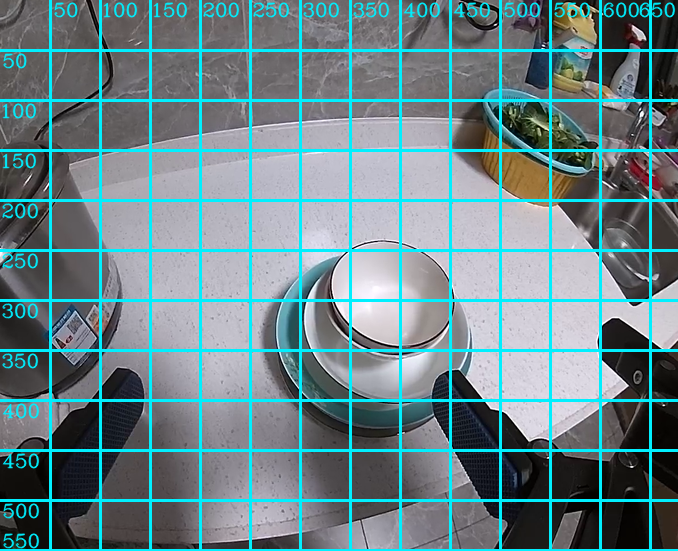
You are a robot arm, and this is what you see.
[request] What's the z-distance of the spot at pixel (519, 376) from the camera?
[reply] Around 0.381 m.
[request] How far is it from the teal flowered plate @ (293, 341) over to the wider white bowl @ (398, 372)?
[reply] My estimate is 0.104 m.
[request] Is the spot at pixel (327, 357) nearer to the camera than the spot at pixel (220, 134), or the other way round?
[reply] It's the spot at pixel (327, 357).
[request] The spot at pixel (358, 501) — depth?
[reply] Roughly 0.283 m from the viewpoint.
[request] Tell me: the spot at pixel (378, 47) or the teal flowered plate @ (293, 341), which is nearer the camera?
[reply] That's the teal flowered plate @ (293, 341).
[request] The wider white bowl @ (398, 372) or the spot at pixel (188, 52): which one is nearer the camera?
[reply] I'd say the wider white bowl @ (398, 372).
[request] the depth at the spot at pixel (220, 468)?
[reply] I'd say 0.287 m.
